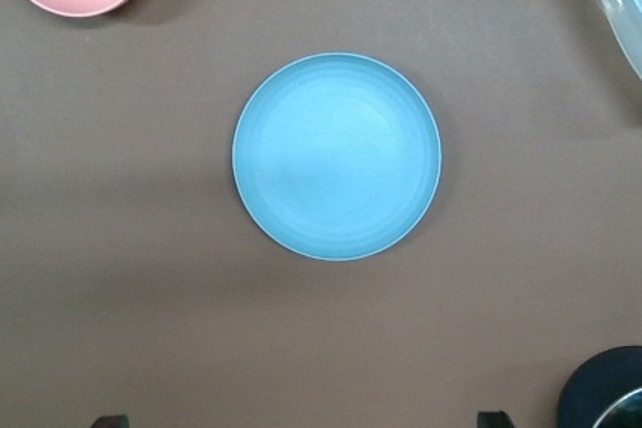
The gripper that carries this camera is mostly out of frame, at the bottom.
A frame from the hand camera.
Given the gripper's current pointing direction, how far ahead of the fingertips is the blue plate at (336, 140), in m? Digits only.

0.424

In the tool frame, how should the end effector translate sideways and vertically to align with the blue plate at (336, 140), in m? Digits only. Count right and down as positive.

0.006, -0.077

